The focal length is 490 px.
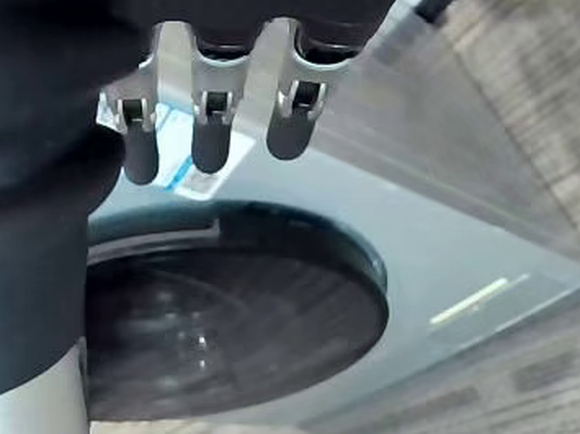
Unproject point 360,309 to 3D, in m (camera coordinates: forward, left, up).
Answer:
(0.487, -0.065, -0.088)

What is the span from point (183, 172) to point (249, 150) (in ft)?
0.160

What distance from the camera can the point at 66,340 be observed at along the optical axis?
6.5cm

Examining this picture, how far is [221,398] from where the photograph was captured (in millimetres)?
637

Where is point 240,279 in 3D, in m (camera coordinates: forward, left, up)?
(0.406, 0.040, -0.052)

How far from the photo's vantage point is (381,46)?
653mm

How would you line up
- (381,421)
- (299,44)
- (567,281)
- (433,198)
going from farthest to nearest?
(381,421), (567,281), (433,198), (299,44)

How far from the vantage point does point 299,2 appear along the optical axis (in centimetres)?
7.4

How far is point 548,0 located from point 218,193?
2.106 feet

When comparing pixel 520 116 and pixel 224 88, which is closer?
pixel 224 88

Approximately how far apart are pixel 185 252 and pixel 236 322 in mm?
136

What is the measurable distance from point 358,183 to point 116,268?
202 mm

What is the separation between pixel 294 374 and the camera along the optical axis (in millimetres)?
603

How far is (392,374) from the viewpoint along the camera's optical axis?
0.785 m

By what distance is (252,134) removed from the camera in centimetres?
35.1

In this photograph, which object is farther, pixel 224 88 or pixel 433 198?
pixel 433 198

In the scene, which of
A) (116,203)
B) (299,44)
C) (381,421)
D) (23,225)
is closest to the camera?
(23,225)

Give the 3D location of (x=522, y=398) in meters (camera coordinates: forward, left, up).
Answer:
(0.681, -0.286, -0.230)

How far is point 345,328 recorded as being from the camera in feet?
1.701

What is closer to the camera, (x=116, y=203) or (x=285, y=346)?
(x=116, y=203)

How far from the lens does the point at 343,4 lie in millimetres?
78

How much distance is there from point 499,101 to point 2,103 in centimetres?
83.0

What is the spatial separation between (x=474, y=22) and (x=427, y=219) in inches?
20.66
